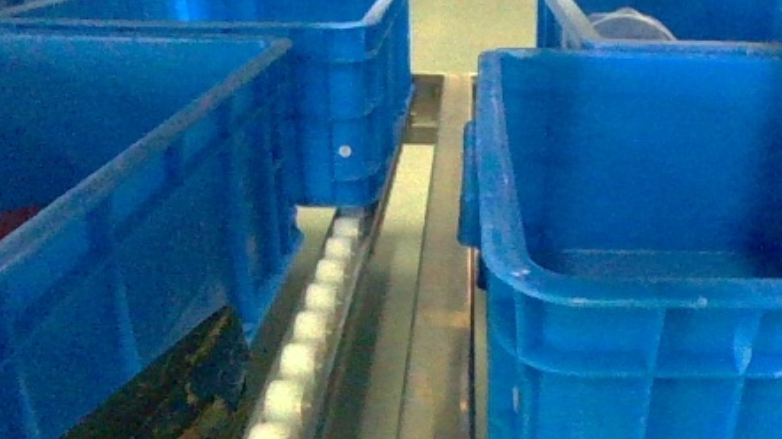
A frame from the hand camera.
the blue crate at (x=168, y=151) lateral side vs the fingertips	left
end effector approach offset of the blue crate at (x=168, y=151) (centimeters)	22.4
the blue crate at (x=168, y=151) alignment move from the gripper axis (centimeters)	left by 15.8, down by 9.2
